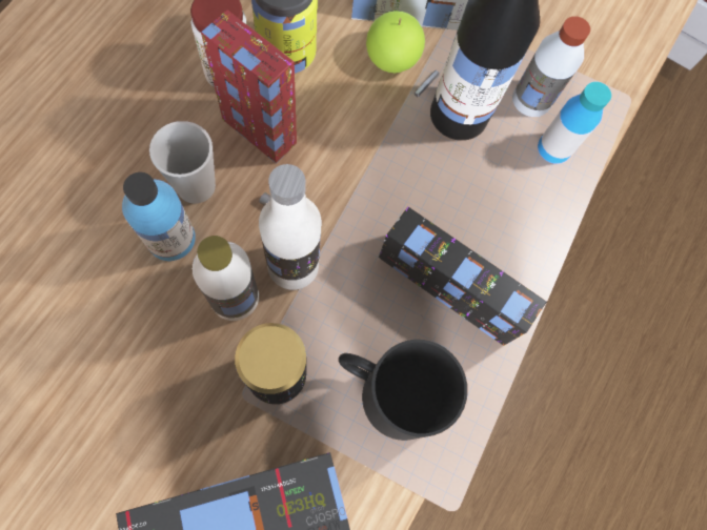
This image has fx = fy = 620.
<question>Let me know the depth of the surface at (290,13).
[a] 12.6 inches
[b] 27.3 inches</question>
<answer>[b]</answer>
<question>Let me know the depth of the box at (253,85).
[a] 45.8 inches
[b] 24.8 inches
[c] 13.4 inches
[d] 7.3 inches</question>
<answer>[b]</answer>
<question>Let me know the depth of the bottle at (574,123).
[a] 27.8 inches
[b] 53.3 inches
[c] 102.0 inches</question>
<answer>[a]</answer>
